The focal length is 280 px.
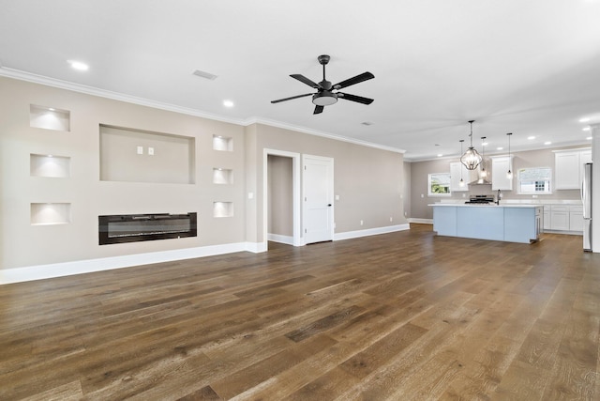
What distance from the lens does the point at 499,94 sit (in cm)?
450

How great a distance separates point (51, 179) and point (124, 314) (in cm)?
262

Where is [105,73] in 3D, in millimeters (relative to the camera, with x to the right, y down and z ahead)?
(-2591, -1686, 3756)

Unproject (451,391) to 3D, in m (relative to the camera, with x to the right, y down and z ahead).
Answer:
(0.85, 1.07, 1.59)

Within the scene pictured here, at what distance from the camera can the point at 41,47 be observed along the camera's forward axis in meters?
3.12

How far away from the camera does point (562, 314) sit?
2.65 m

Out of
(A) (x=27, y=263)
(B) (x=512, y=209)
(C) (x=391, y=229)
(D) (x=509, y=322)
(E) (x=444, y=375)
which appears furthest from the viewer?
(C) (x=391, y=229)

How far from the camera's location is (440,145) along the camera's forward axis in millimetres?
8703

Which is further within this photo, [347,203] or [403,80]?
[347,203]

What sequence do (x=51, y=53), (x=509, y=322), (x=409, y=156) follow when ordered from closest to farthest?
(x=509, y=322) → (x=51, y=53) → (x=409, y=156)

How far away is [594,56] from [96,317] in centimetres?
607

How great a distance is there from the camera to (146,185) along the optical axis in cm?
480

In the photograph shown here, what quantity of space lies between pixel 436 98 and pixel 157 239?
17.5ft

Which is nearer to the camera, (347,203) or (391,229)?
(347,203)

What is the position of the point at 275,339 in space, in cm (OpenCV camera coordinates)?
(-19, 108, 220)

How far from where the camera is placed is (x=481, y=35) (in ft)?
9.46

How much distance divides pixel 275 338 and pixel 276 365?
37 centimetres

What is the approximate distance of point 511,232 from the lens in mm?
6934

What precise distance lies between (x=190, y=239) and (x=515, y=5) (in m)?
5.43

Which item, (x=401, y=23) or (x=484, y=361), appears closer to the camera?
(x=484, y=361)

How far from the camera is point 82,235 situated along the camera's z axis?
167 inches

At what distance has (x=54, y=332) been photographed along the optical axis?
233cm

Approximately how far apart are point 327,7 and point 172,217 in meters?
4.16
